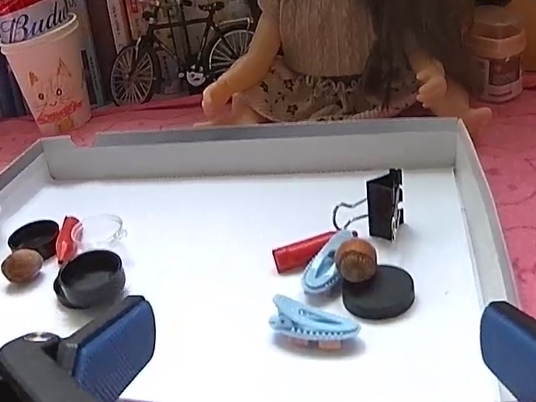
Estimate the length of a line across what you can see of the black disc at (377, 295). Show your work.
Actual size ≈ 3.3 cm
Opposite edges: (346, 310), (412, 279)
Size in the image = √((412 - 346)² + (310 - 279)²) = 73 px
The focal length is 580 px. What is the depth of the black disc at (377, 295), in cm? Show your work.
Distance = focal length × actual size / size in the image = 580 × 3.3 / 73 = 26.2 cm
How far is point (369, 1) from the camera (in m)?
0.41
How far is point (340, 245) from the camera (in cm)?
26.4
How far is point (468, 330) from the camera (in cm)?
23.6
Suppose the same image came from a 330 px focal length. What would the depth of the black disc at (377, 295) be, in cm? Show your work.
Distance = focal length × actual size / size in the image = 330 × 3.3 / 73 = 14.9 cm
